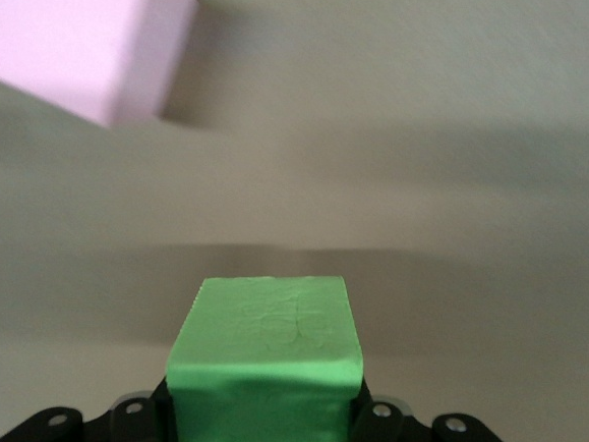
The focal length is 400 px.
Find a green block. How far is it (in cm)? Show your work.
Location: (263, 371)
Edge pixels: (167, 376), (361, 376)
Size in the image = 361 − 167 = 194 px
True size ≈ 5.9 cm
Depth = focal length × true size ÷ size in the image = 400 × 5.9 ÷ 194 = 12.2 cm
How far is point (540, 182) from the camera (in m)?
0.21
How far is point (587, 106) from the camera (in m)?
0.20
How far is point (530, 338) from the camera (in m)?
0.25
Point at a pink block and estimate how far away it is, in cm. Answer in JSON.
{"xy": [92, 50], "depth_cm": 14.4}
